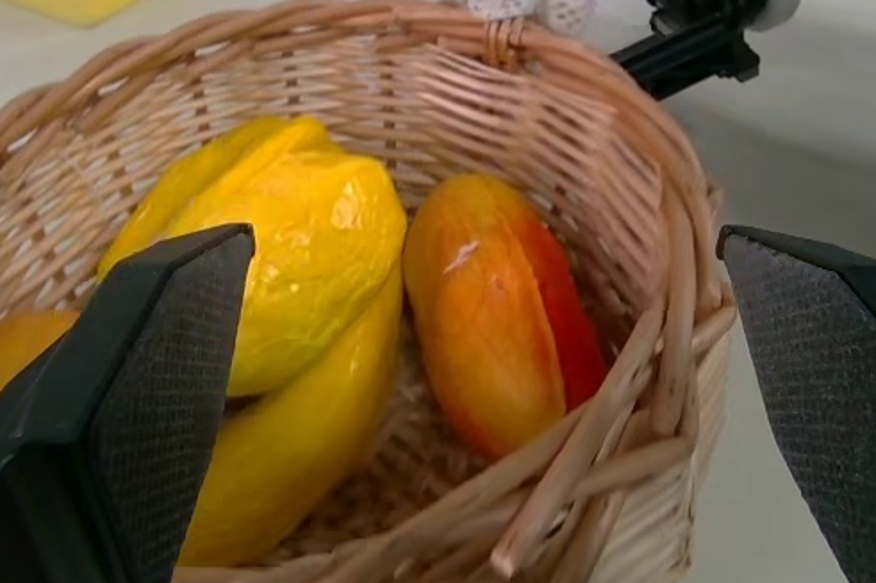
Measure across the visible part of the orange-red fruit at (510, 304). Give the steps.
Actual span ≈ 4.8 cm
Edges: (418, 341), (574, 279)
Span in pixels = sqrt((574 - 418)^2 + (341 - 279)^2) = 168 px
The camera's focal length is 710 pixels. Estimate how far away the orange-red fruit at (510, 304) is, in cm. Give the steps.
Distance from the camera = focal length * actual span / span in pixels = 710 * 4.8 / 168 = 20.3 cm
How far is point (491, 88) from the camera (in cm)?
22.7
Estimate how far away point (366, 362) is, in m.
0.195
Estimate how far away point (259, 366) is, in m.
0.169
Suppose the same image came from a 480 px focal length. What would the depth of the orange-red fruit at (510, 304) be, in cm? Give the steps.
Distance from the camera = focal length * actual span / span in pixels = 480 * 4.8 / 168 = 13.7 cm
